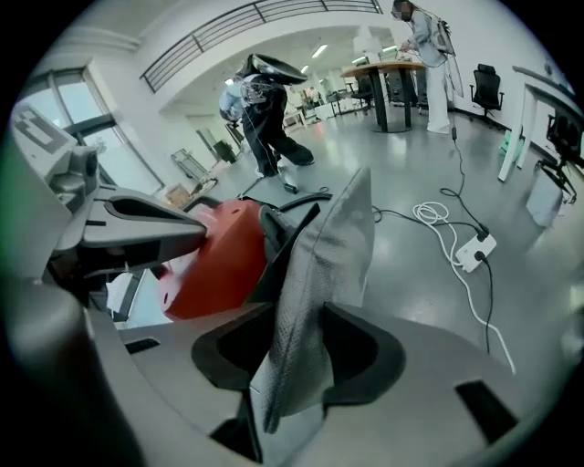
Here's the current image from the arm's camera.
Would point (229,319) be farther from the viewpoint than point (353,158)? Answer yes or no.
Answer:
No.
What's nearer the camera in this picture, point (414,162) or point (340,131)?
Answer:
Point (414,162).
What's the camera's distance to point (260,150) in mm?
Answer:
1101 mm.
